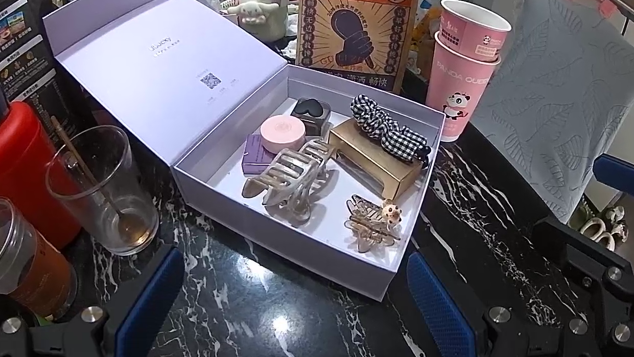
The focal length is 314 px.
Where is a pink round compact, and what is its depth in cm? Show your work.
Location: (282, 131)
Edges: (259, 138), (305, 129)
Apparent size = sqrt((305 - 259)^2 + (138 - 129)^2) = 47 px
Physical size: about 5.1 cm
Distance from the camera = focal length * physical size / apparent size = 314 * 5.1 / 47 = 34.1 cm
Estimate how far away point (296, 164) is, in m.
0.283
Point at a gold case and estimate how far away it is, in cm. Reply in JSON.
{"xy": [376, 157], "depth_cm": 31.3}
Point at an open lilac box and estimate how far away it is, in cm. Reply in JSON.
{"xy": [274, 246], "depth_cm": 27.6}
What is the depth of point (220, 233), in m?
0.300
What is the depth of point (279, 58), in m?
0.406
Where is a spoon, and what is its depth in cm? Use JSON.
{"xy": [105, 195], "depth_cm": 21.4}
